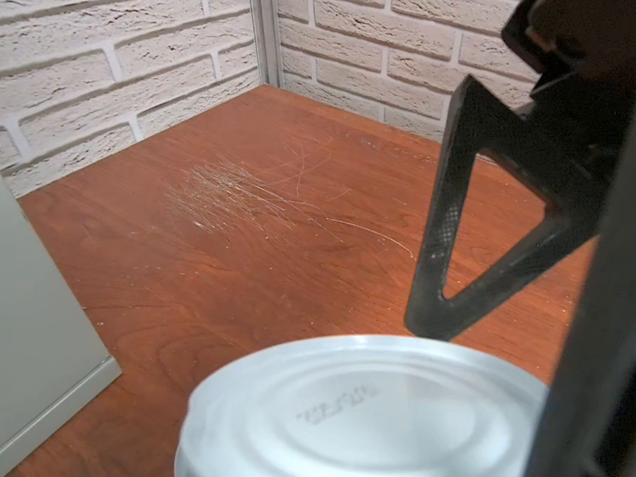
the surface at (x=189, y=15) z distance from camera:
0.663 m.
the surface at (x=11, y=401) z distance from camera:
0.286 m.
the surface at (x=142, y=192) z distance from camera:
0.536 m.
